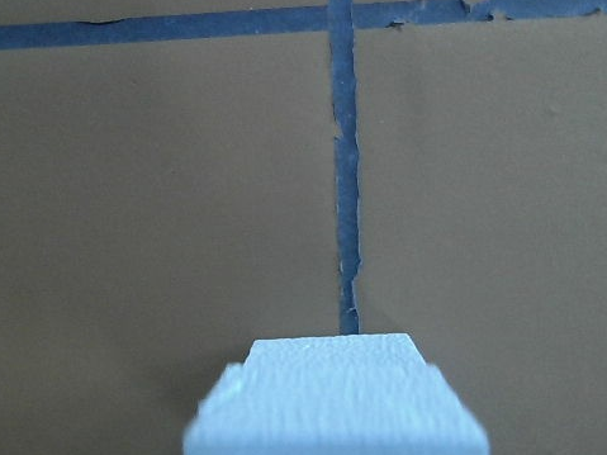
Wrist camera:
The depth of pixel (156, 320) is 234 mm.
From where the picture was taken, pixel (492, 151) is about 230 mm away.
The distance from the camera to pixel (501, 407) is 230 mm.
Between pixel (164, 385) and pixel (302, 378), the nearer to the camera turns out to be pixel (302, 378).
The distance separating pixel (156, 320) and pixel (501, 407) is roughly 139 mm.
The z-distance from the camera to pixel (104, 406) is 235 mm.
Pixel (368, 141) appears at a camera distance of 232 mm.
